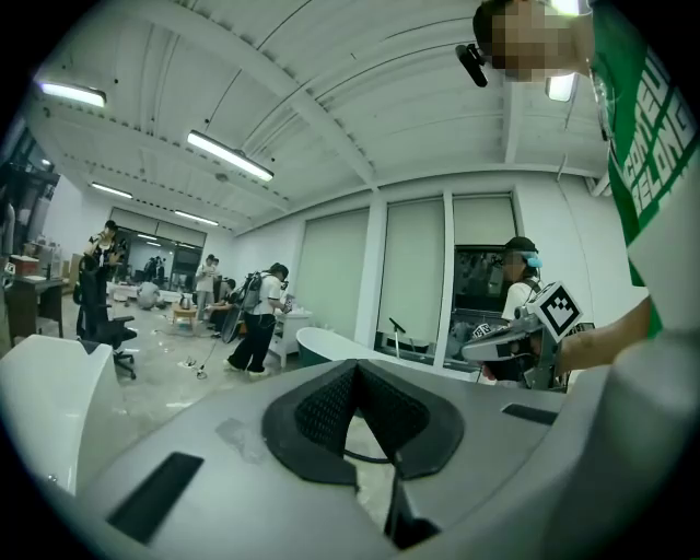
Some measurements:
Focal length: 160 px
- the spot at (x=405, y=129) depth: 1.340 m
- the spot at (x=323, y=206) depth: 2.828 m
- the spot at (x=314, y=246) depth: 3.041 m
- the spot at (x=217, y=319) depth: 2.658 m
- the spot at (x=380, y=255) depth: 2.171 m
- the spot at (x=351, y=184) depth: 2.275 m
